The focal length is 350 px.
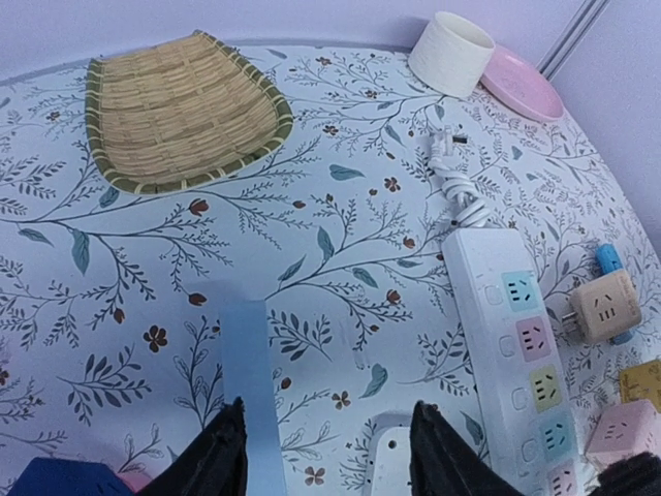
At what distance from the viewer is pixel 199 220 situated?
0.255 meters

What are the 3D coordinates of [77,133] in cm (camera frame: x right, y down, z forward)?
(-23.4, -10.3, 26.3)

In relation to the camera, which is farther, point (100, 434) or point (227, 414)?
point (100, 434)

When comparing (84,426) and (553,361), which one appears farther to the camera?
(553,361)

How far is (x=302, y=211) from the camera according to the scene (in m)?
0.281

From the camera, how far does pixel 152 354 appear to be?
202 mm

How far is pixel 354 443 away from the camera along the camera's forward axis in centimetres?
20.6

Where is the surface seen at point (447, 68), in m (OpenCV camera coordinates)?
(0.152, -0.220, 0.389)

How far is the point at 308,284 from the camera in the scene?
253 millimetres

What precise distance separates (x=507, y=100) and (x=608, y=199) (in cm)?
23.3

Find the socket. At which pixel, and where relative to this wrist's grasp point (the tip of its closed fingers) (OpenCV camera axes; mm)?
(514, 358), offset (141, 35, 137)

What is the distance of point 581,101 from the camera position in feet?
1.834

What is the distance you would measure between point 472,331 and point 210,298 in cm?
19.5

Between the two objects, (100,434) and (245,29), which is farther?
(245,29)

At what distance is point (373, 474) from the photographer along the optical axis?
185mm

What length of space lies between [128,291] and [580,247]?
47.4 cm

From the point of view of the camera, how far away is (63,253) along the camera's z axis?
0.698 ft

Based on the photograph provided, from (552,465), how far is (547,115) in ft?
1.662
